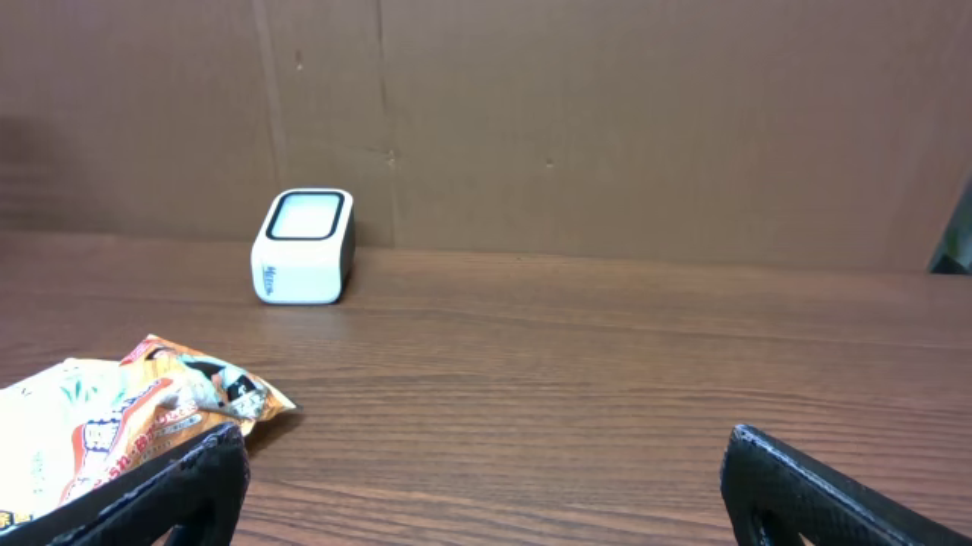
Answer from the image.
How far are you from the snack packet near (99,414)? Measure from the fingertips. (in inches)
Around 12 in.
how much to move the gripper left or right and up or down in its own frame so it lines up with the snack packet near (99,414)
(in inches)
Left: 9 in and down: 5 in.
